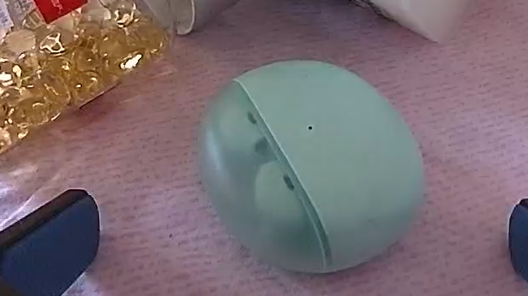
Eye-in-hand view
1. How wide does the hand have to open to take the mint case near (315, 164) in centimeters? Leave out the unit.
4.8
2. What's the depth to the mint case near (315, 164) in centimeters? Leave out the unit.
13.6
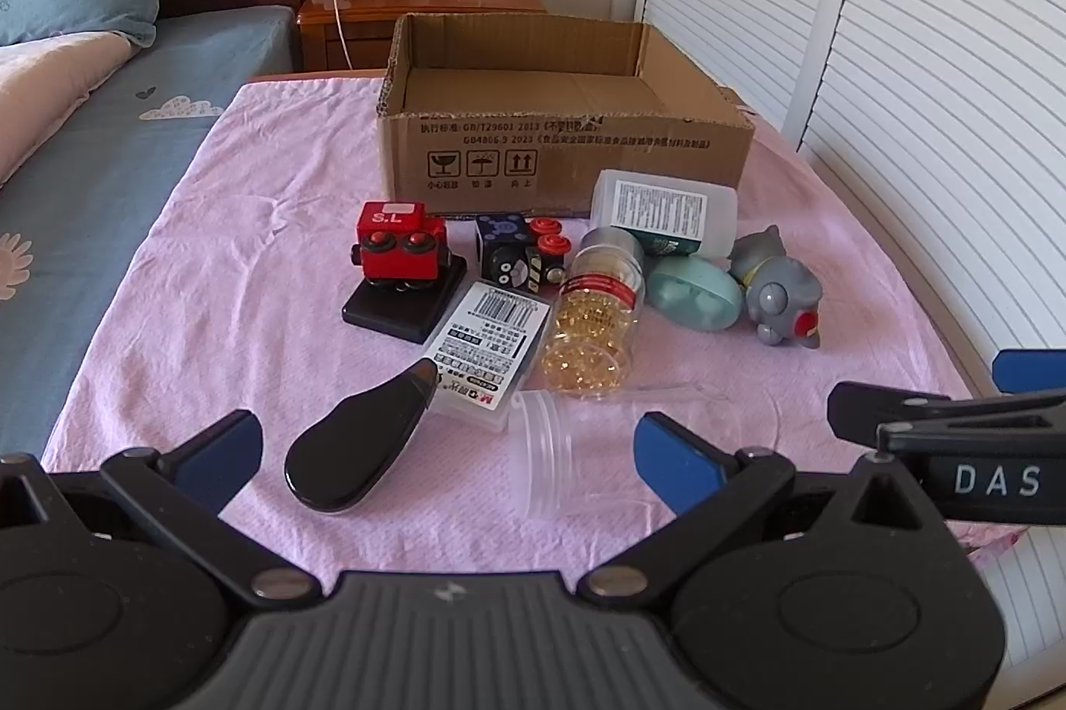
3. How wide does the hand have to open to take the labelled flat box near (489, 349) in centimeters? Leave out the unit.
5.0
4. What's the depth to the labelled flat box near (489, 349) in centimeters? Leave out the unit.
28.4
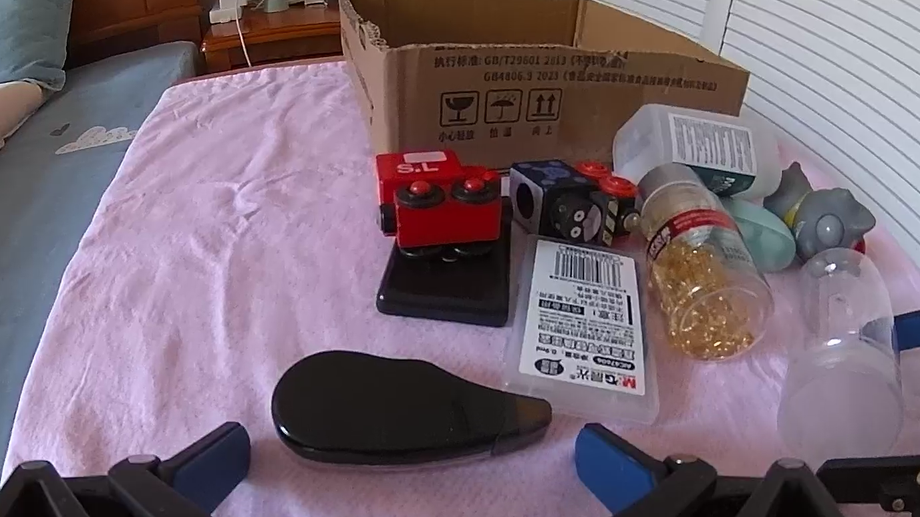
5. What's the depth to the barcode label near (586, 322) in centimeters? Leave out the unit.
17.7
